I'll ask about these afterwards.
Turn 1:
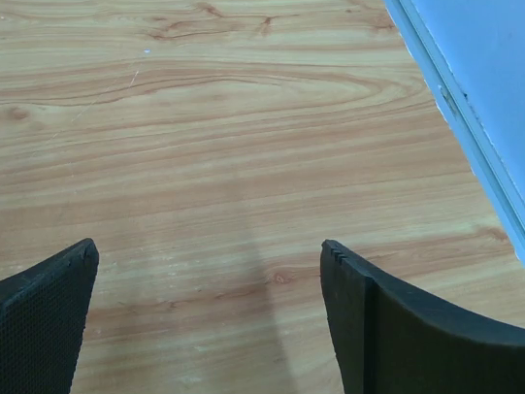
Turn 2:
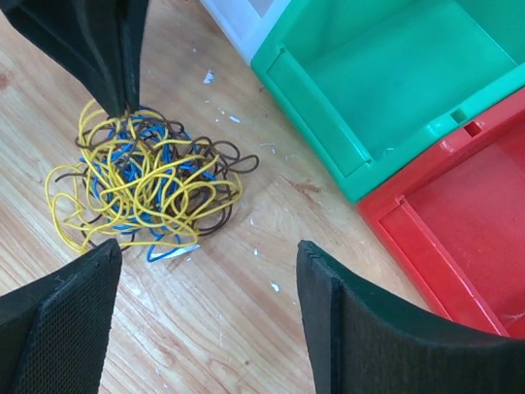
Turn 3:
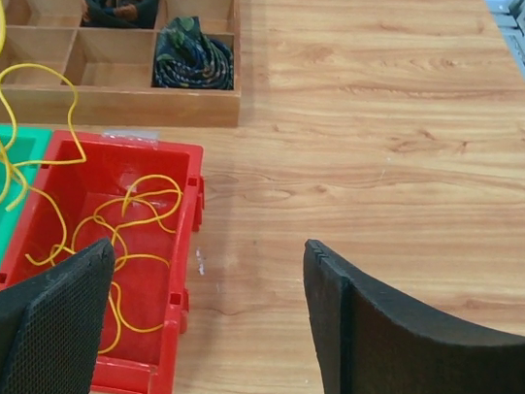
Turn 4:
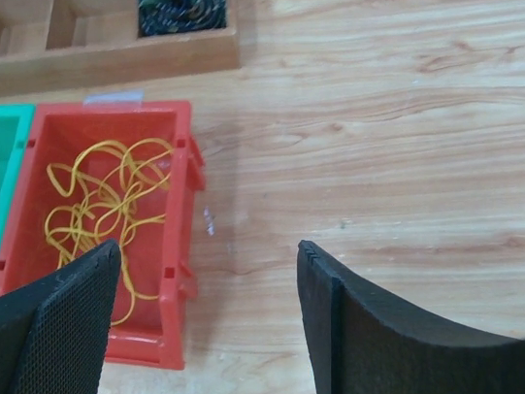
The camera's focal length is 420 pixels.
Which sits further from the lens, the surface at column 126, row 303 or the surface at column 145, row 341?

The surface at column 126, row 303

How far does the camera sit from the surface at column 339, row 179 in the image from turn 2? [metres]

0.264 metres

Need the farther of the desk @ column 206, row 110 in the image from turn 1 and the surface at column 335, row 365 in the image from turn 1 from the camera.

The desk @ column 206, row 110 in the image from turn 1

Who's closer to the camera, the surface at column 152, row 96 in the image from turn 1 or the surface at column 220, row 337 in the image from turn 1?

The surface at column 220, row 337 in the image from turn 1

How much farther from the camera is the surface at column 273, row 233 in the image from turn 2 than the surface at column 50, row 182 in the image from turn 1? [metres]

0.091 metres

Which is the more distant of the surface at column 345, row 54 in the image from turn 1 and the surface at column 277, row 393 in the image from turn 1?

The surface at column 345, row 54 in the image from turn 1

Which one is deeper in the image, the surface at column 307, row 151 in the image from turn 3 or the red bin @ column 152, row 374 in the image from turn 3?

The surface at column 307, row 151 in the image from turn 3

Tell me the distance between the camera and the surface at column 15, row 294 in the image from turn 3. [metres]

0.090 metres

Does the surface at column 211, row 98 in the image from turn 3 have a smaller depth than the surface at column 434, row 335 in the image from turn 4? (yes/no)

No

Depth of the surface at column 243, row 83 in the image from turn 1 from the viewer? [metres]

0.255 metres

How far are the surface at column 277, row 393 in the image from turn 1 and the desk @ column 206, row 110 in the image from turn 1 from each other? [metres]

0.152 metres

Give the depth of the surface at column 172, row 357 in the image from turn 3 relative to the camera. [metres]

0.260 metres

